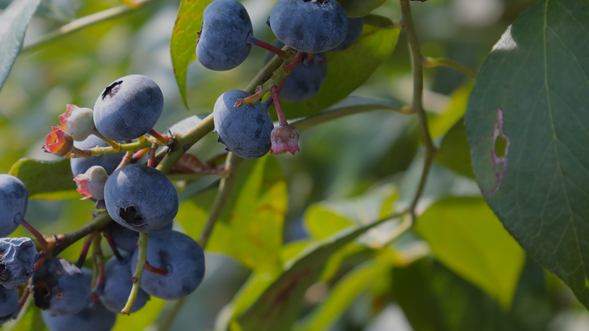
Prompt: Estimate the camera's range to the blueberry seen at (308, 22). I need it in inches.
Response: 6.0 inches

Prompt: what is distance between the green leaf seen at (559, 142) and the blueberry seen at (308, 22)
I need it in inches.
Response: 2.0 inches

Prompt: Camera distance of the green leaf seen at (559, 142)? I need it in inches.
Response: 6.2 inches

